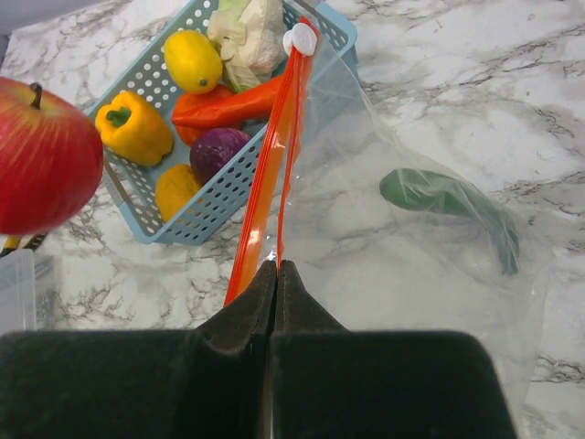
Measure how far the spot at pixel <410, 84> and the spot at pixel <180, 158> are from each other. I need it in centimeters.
29.9 cm
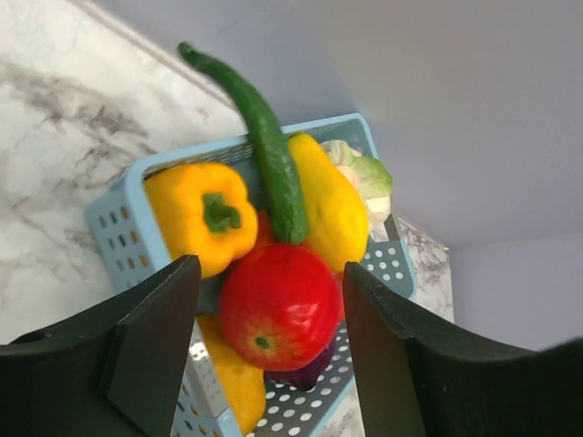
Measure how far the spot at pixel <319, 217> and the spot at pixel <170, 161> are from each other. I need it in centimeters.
12.4 cm
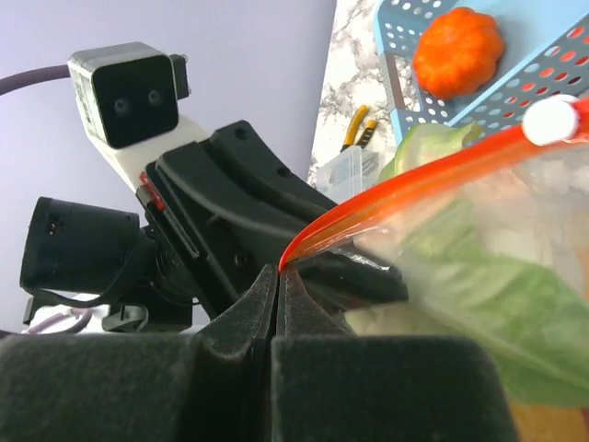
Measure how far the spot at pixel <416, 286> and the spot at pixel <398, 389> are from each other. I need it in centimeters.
12.7 cm
